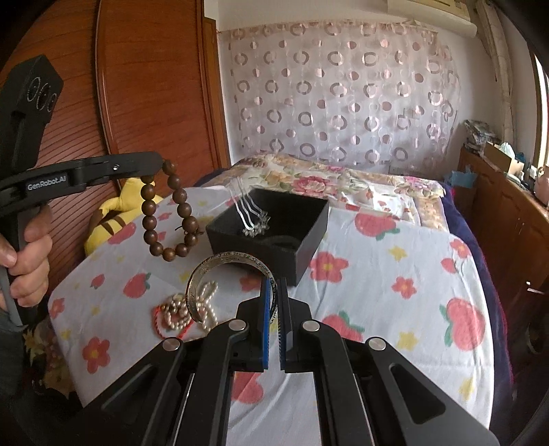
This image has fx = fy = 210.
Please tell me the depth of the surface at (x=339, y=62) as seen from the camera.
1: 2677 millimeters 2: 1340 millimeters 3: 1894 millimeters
2: 1340 millimeters
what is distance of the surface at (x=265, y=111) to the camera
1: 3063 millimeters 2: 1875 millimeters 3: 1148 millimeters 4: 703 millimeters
2: 1875 millimeters
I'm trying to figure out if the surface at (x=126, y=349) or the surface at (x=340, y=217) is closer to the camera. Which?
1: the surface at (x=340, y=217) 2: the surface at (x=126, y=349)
2: the surface at (x=126, y=349)
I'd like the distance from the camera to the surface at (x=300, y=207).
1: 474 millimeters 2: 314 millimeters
2: 314 millimeters
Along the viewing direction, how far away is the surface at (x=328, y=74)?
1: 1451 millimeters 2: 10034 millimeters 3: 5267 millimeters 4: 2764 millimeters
1: 1451 millimeters
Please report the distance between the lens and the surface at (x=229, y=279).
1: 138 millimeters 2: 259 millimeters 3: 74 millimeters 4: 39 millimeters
2: 259 millimeters
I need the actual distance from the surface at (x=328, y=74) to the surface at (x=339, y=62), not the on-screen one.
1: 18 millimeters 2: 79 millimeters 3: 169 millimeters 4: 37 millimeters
3: 169 millimeters
